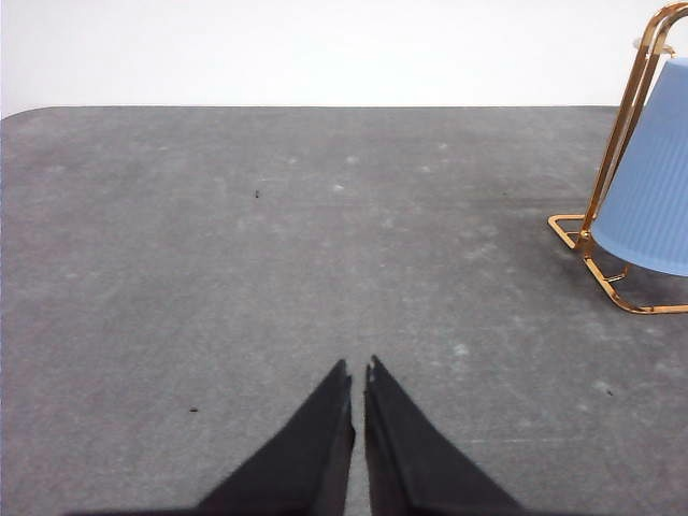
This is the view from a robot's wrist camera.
The depth of the rack at [621, 130] is 32.3 cm.
The depth of the point at [159, 343] is 28.9 cm.
The depth of the cup at [654, 182] is 27.8 cm.
The depth of the point at [98, 263] is 35.5 cm.
The depth of the point at [9, 41] is 62.1 cm.
The depth of the point at [585, 316] is 31.7 cm.
The point at [512, 174] sits 50.4 cm from the camera.
